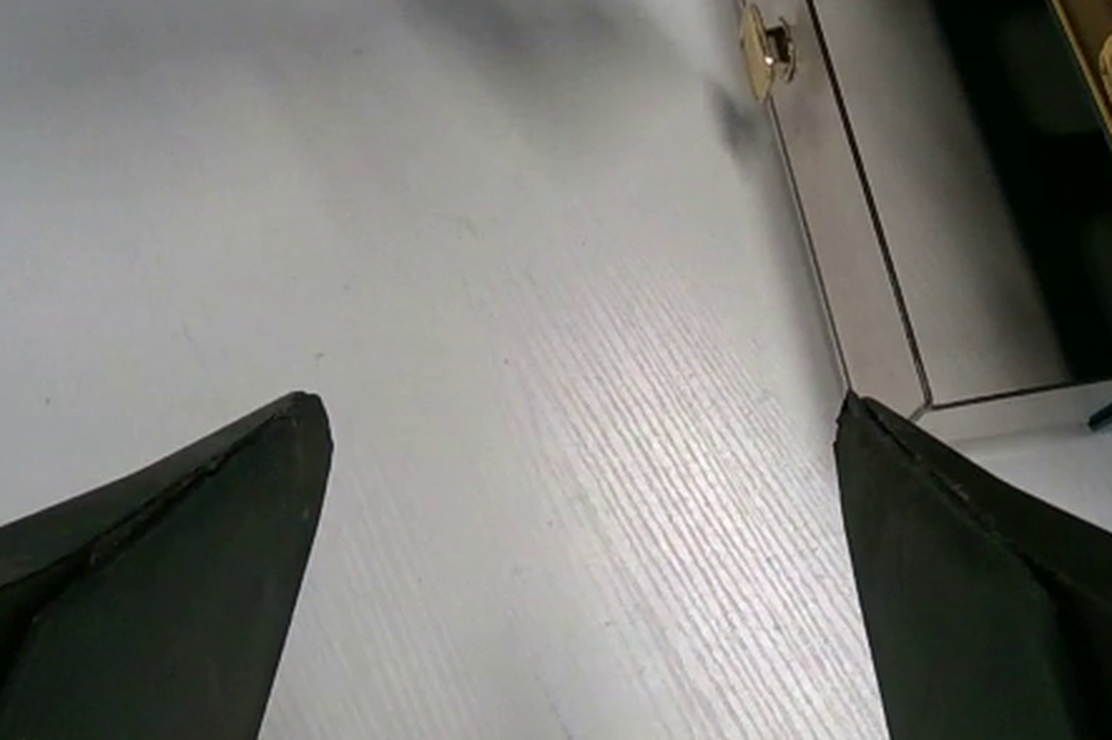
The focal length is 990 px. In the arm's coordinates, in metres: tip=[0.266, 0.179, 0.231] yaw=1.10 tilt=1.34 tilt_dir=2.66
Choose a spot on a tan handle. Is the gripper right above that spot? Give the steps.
Tan handle: pixel (769, 46)
Where the gripper would land: (573, 624)
Offset right in the picture ~ 0.071 m
Offset up in the picture ~ 0.211 m
Picture right, in the arm's axes = (cos(yaw), sin(yaw)) = (cos(1.10), sin(1.10)) = (0.454, 0.891)
Picture up, in the arm's axes = (-sin(yaw), cos(yaw)) = (-0.891, 0.454)
Move = offset right * picture right + offset up * picture up = 0.071 * (0.454, 0.891) + 0.211 * (-0.891, 0.454) = (-0.156, 0.159) m
Goal = tip + move = (0.266, 0.179) + (-0.156, 0.159) = (0.110, 0.338) m
Distance to move = sqrt((-0.156)**2 + 0.159**2) = 0.223 m
Lined up (within 0.02 m)? 0.223 >= 0.02, so no
